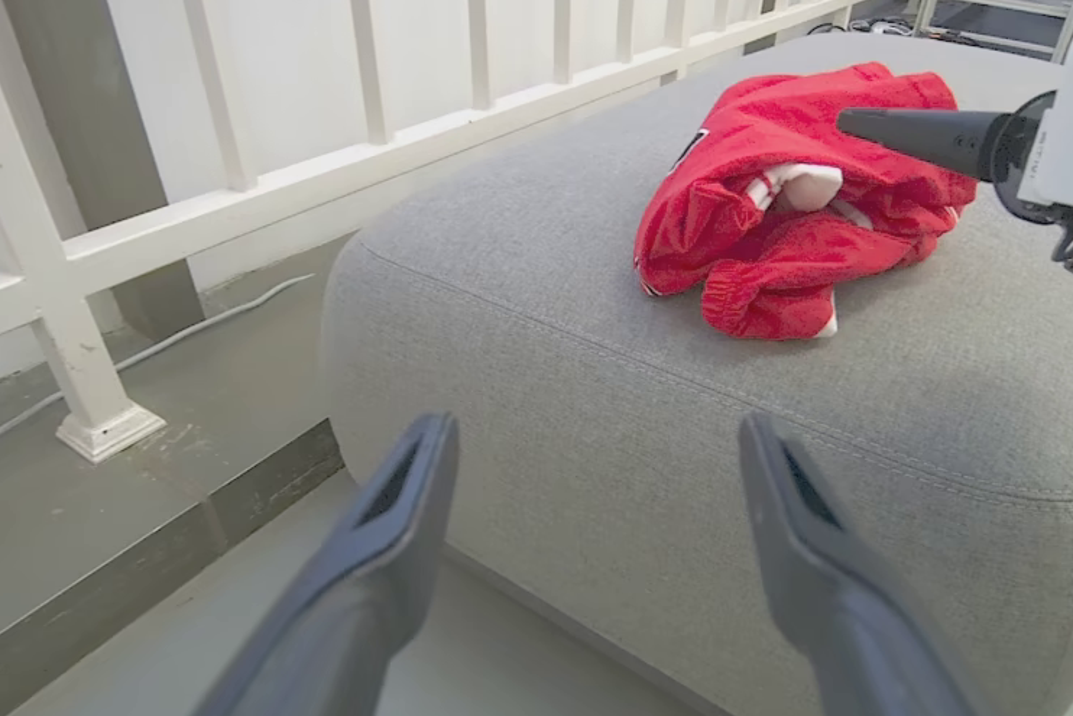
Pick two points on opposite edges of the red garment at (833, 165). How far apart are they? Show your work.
Physical span ~ 17.3 cm
Edges: (722, 330), (895, 75)
Apparent span = sqrt((895 - 722)**2 + (330 - 75)**2) = 308 px
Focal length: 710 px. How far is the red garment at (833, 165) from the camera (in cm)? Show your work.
Depth = focal length * physical span / apparent span = 710 * 17.3 / 308 = 39.9 cm
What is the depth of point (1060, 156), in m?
0.226
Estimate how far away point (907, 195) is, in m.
0.390
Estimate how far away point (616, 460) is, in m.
0.403
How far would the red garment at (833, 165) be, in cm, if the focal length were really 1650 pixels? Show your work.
Depth = focal length * physical span / apparent span = 1650 * 17.3 / 308 = 92.7 cm
